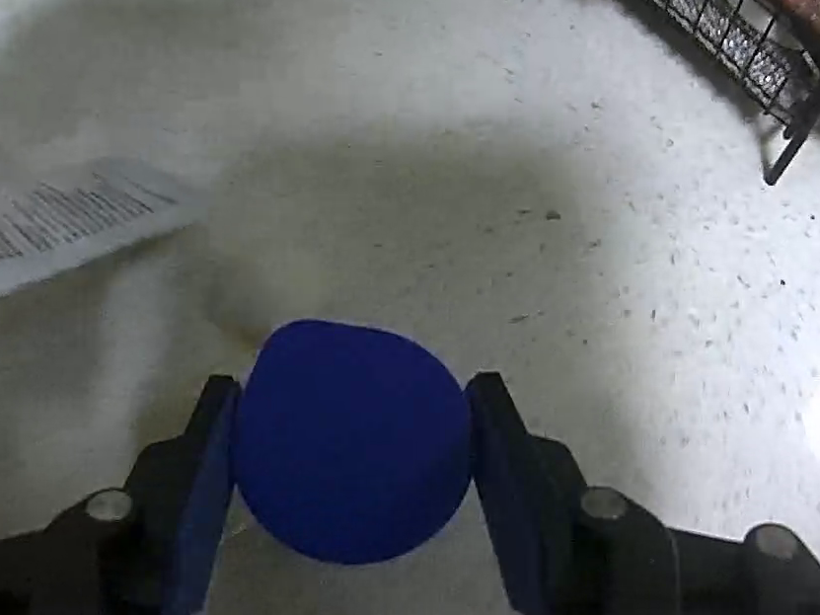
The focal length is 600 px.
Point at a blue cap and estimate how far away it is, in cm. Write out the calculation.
Location: (352, 425)
Edge pixels: (237, 428), (470, 462)
Span in the image = √((470 − 237)² + (462 − 428)²) = 235 px
Real span ≈ 4.1 cm
Distance = focal length × real span / span in the image = 600 × 4.1 / 235 = 10.5 cm
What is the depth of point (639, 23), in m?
0.214
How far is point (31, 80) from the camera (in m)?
0.228
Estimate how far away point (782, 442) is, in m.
0.138
